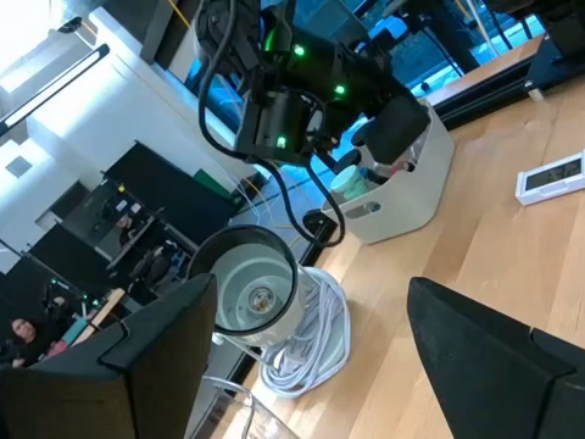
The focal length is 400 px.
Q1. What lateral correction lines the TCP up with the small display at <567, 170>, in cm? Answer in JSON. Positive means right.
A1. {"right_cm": 25.4}

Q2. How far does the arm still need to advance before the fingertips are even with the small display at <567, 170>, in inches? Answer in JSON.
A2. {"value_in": 10.0}

